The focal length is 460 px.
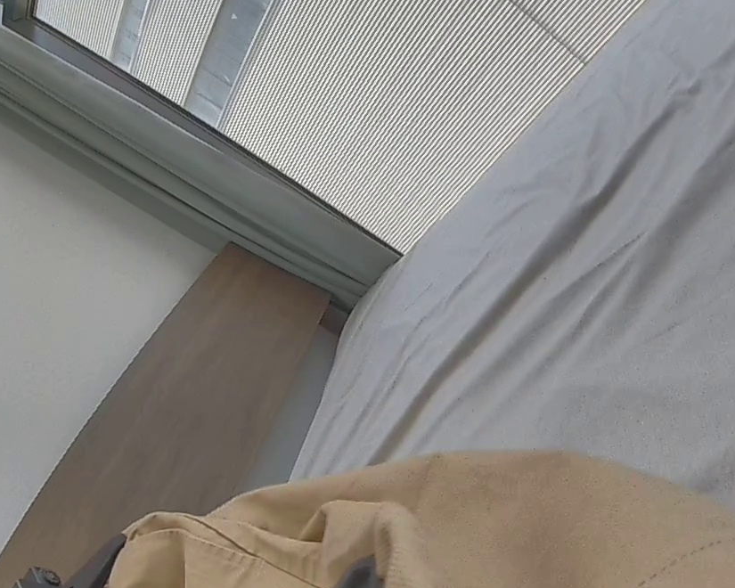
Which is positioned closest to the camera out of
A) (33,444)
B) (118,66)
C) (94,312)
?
(33,444)

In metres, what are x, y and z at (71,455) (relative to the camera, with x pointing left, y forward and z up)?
(0.668, 0.902, -0.355)

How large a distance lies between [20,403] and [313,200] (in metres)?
1.016

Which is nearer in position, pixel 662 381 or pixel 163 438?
pixel 662 381

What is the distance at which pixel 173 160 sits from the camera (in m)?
1.312

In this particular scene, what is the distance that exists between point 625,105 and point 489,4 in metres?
0.598

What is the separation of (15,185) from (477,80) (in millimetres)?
1457

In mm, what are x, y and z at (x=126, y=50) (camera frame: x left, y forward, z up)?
(804, 1340, 808)

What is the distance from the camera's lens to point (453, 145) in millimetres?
1265

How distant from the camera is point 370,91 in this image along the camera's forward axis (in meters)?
1.237

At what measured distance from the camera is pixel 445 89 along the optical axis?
1.177 m

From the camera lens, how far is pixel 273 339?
53.40 inches

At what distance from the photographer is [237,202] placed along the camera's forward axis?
1367 millimetres

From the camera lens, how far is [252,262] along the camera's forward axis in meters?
1.501

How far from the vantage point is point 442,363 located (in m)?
0.662

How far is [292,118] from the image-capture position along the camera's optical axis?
4.425 ft

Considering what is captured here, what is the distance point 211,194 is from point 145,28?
59.2cm

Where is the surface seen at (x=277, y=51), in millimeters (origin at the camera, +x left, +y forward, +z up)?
(261, 1231, 693)

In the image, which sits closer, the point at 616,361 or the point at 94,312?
the point at 616,361

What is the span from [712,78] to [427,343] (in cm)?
57.9

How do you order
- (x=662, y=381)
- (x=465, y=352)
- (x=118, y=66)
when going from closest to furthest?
(x=662, y=381) < (x=465, y=352) < (x=118, y=66)

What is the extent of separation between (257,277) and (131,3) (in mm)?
976

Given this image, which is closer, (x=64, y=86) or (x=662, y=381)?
(x=662, y=381)
